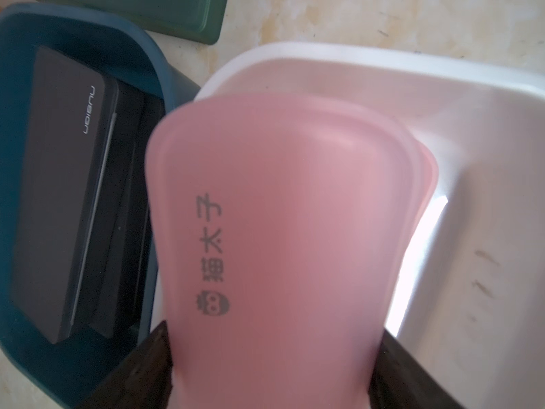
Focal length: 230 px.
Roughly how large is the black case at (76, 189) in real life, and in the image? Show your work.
True size ≈ 18.2 cm
Endpoints: (60, 340), (90, 68)
Apparent size = √((90 − 60)² + (340 − 68)²) = 274 px
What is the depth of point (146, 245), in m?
0.187
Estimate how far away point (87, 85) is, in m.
0.130
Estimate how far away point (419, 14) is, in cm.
12.0
